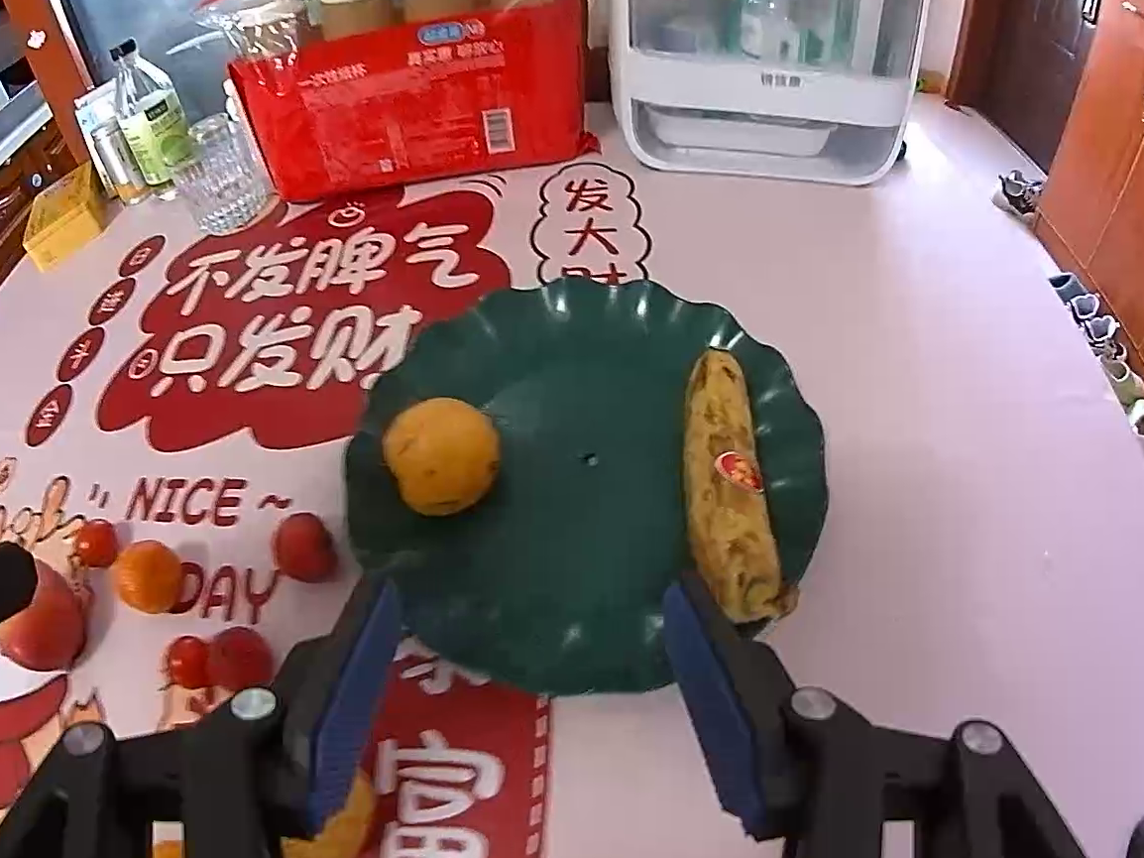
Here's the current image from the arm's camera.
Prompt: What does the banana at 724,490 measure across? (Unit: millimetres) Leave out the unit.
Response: 35

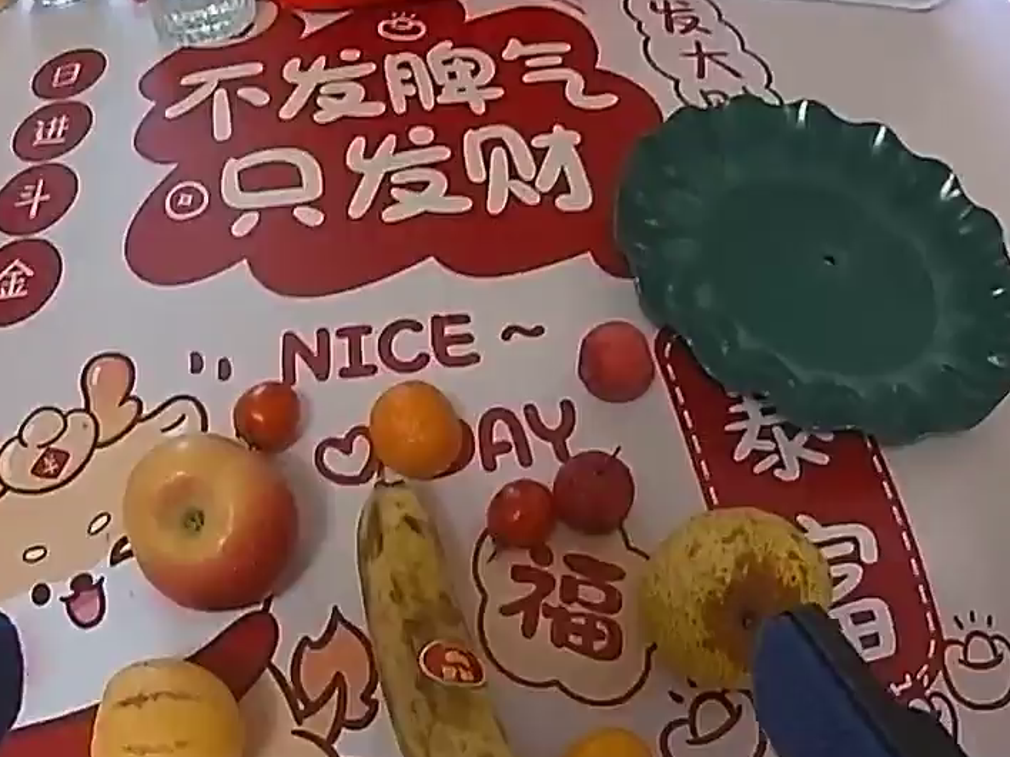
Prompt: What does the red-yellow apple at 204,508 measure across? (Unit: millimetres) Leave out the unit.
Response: 64

